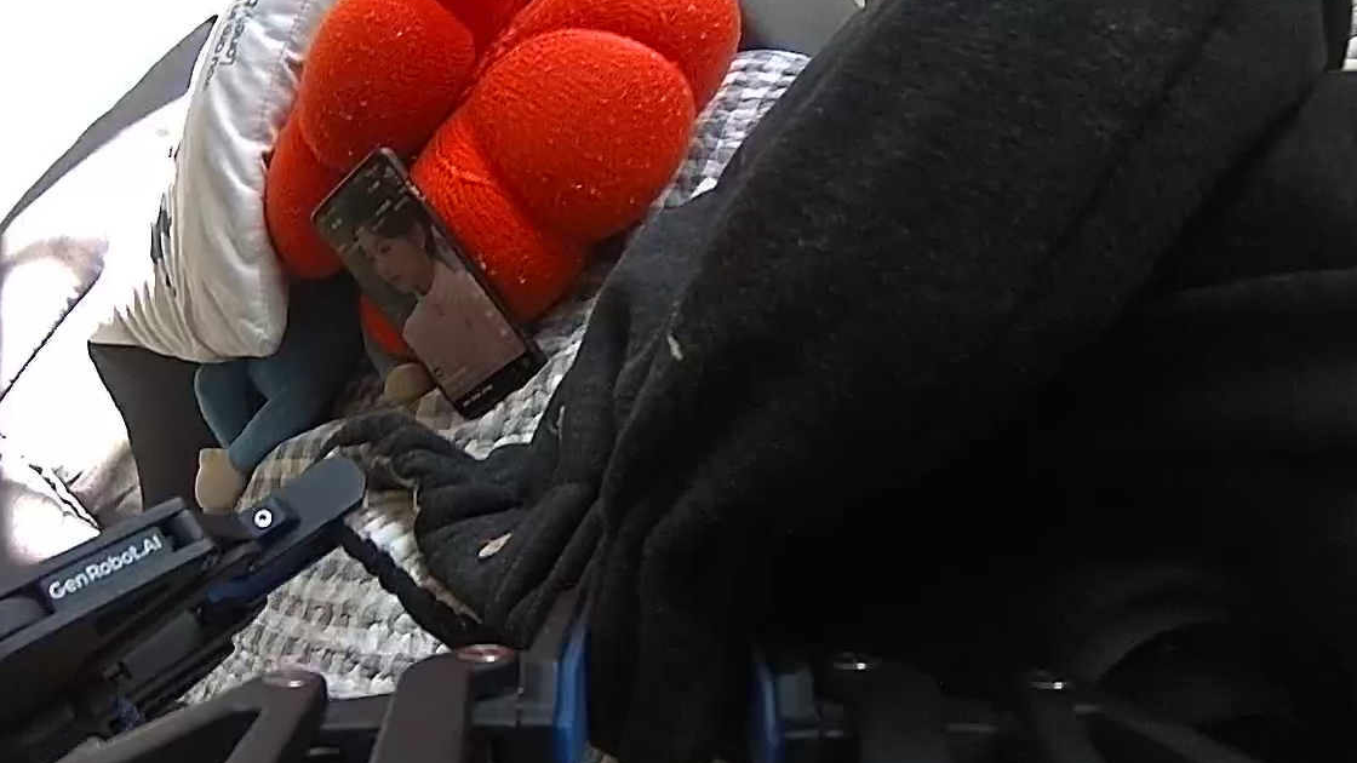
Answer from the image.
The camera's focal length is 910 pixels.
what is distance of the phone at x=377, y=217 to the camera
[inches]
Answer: Somewhere near 20.1 in.
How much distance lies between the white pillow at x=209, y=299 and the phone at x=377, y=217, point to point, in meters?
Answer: They're about 0.214 m apart.
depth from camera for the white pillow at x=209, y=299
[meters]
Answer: It's about 0.628 m away.
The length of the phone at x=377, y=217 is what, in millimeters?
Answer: It's 165 mm long.
